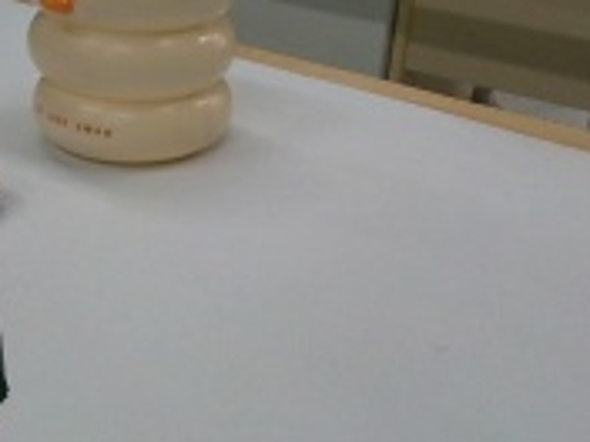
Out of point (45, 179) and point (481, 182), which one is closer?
point (45, 179)

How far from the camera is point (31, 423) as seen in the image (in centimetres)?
19.8

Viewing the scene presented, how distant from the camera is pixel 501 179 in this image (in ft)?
1.22

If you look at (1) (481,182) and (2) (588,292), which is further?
(1) (481,182)

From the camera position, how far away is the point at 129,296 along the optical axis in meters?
0.26

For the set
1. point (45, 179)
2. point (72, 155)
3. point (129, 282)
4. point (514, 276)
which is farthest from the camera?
point (72, 155)

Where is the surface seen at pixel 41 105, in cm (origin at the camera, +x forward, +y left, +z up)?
(35.1, 12.5, 5.7)

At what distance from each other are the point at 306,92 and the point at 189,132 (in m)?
0.14

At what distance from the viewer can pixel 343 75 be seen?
1.857ft

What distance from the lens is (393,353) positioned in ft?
0.79

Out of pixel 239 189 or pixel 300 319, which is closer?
pixel 300 319

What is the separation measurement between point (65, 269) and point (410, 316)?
127 millimetres

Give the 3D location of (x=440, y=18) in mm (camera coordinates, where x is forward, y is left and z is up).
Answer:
(1491, -292, 410)

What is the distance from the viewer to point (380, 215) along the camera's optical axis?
0.33 m

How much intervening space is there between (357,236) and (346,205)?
2.8cm

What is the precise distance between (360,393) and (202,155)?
184 millimetres

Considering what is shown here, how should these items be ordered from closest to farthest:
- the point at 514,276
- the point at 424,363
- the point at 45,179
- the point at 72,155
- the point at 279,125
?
the point at 424,363 → the point at 514,276 → the point at 45,179 → the point at 72,155 → the point at 279,125

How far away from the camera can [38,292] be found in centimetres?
25.3

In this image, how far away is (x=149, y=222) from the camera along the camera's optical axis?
0.994 feet

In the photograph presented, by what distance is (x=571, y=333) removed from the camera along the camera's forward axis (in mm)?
260

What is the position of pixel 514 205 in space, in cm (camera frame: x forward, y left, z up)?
(34.7, -10.2, 0.7)

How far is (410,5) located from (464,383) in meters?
1.38
